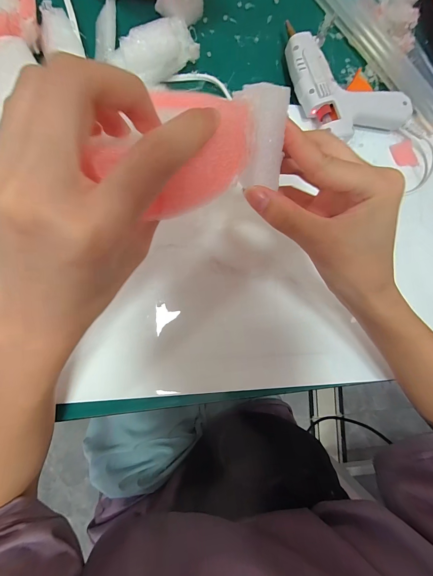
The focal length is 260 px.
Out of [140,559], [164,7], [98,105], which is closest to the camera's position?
[98,105]

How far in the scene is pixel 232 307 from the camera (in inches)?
10.78

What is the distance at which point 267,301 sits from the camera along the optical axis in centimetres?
27.4

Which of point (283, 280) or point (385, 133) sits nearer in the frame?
point (283, 280)

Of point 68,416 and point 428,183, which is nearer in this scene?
point 68,416

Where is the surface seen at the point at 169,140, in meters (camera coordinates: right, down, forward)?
(-0.016, -0.050, 0.089)

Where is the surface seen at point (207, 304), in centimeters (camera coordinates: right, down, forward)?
(-0.9, 1.6, 26.8)

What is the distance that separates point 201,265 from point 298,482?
26.9 centimetres

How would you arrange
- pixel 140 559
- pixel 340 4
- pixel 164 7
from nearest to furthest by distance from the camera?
pixel 140 559
pixel 164 7
pixel 340 4

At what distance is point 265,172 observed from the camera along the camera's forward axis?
14.8 cm

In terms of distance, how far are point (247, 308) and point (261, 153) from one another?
0.164 metres

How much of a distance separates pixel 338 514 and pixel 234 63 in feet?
1.542

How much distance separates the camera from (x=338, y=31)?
0.300m

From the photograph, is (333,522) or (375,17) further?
(375,17)

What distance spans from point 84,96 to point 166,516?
0.365 metres

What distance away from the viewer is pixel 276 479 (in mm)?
307

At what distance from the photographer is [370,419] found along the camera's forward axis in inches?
41.08

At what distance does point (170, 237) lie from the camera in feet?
0.797

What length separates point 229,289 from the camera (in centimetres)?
27.1

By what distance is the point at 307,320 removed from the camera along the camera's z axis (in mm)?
274

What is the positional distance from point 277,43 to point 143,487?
55.7 cm

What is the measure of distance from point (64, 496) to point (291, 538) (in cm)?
104.3

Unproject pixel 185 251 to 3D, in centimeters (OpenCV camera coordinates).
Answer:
(-2.9, -3.5, 25.2)
